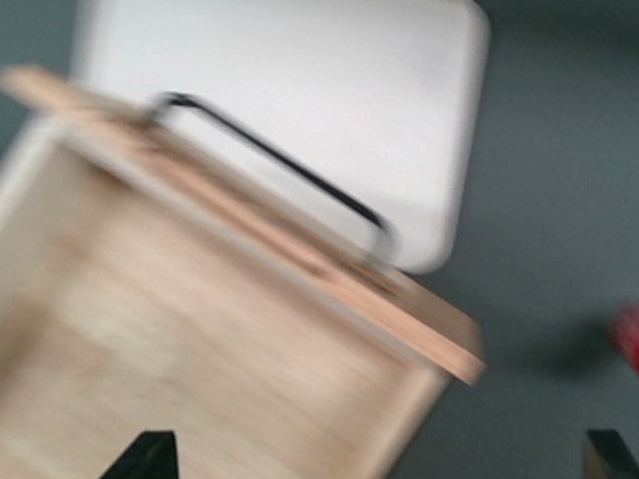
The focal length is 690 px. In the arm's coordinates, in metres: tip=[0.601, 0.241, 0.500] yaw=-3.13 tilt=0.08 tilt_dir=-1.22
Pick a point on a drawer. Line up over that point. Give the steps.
Drawer: pixel (159, 347)
Where the gripper would land: (424, 237)
Offset right in the image ≈ -0.160 m
Offset up in the image ≈ -0.044 m
Image right, in the arm's axes = (cos(yaw), sin(yaw)) = (cos(-3.13), sin(-3.13)) = (-1.000, -0.012)
Image up, in the arm's axes = (-sin(yaw), cos(yaw)) = (0.012, -1.000)
Move = offset right × image right + offset up × image up = -0.160 × (-1.000, -0.012) + (-0.044) × (0.012, -1.000) = (0.159, 0.046) m
New position = tip + move = (0.601, 0.241) + (0.159, 0.046) = (0.760, 0.287) m
Distance to move = √(0.159² + 0.046²) = 0.166 m
Lined up before moving (within 0.02 m)? 0.166 ≥ 0.02, so no
